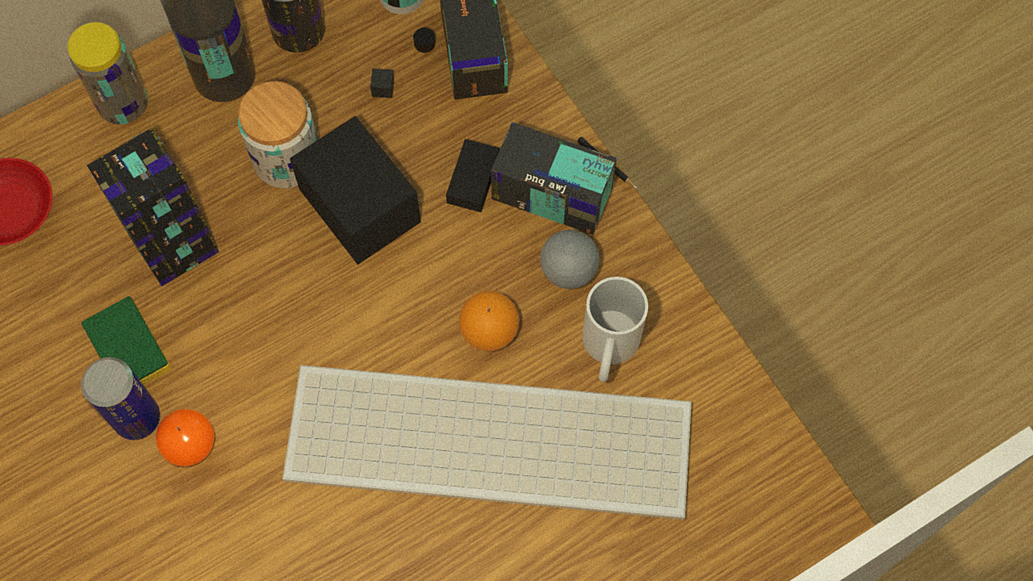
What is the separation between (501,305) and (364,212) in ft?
0.60

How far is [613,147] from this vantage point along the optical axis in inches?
96.68

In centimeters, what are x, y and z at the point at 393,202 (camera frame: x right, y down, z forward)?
(-13.6, -9.7, 163.7)

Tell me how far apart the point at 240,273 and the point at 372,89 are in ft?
0.89

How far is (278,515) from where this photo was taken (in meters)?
1.59

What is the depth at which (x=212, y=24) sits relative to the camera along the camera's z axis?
5.324 feet

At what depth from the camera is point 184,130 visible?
1762mm

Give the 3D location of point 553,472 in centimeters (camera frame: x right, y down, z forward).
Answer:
(4.0, 19.6, 159.4)

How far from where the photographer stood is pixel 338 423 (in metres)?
1.61

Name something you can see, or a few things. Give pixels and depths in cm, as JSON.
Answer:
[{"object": "ball", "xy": [570, 259], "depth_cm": 163.4}]

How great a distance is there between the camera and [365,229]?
1.63 m

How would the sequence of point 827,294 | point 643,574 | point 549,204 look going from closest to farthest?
point 643,574 → point 549,204 → point 827,294

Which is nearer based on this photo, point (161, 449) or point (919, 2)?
point (161, 449)

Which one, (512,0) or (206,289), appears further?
(512,0)

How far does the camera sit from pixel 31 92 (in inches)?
87.86

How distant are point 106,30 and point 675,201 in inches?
41.80

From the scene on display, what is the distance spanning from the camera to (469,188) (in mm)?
1708

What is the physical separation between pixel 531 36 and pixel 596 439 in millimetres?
1101
